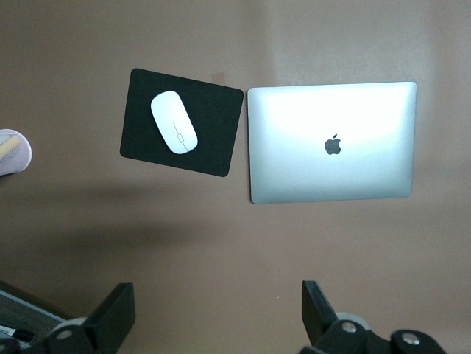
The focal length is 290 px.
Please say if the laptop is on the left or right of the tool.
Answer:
right
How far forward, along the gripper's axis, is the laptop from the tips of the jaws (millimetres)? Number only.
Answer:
368
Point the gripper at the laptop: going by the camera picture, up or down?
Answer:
up
